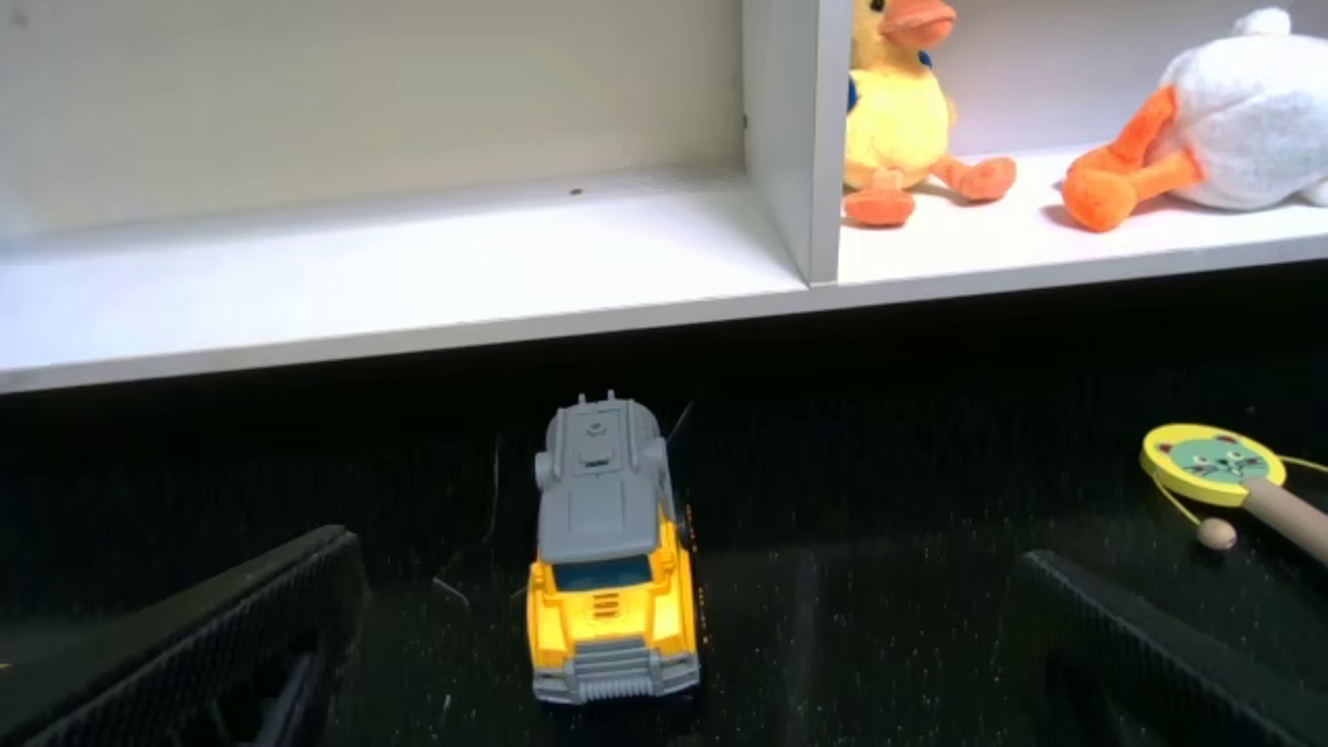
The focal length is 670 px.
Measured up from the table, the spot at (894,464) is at 0.0 cm.
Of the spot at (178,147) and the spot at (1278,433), the spot at (1278,433) is lower.
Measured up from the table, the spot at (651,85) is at 14.8 cm.
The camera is 23.0 cm above the table.
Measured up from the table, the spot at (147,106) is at 16.8 cm.
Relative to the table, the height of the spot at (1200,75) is 15.5 cm.
